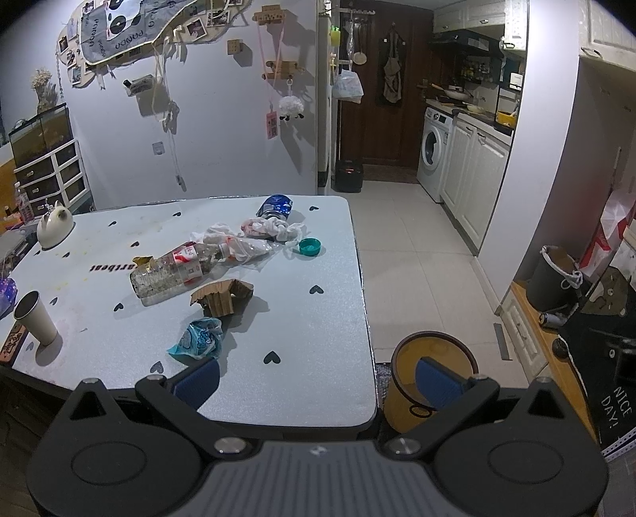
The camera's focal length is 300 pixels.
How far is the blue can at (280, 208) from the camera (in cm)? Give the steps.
Actual span: about 7.9 cm
Opposite edges: (262, 203), (291, 211)
Apparent span = sqrt((291 - 262)^2 + (211 - 203)^2) = 30 px
Depth = focal length * actual span / apparent span = 300 * 7.9 / 30 = 79.0 cm
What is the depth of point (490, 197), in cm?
158.7
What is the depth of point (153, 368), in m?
0.44
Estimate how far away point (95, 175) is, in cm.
107.0
